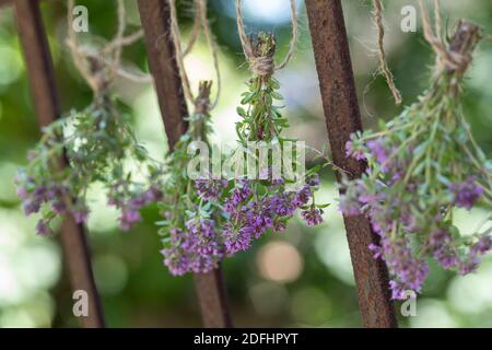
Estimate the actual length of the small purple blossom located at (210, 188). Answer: Around 15 millimetres.
